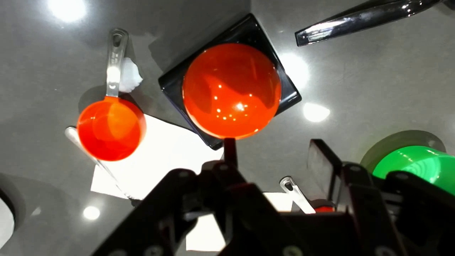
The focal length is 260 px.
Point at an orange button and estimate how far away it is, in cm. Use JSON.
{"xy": [232, 91], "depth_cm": 21.0}
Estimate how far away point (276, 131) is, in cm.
35.1
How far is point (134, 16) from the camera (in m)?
0.289
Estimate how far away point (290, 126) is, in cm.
34.8
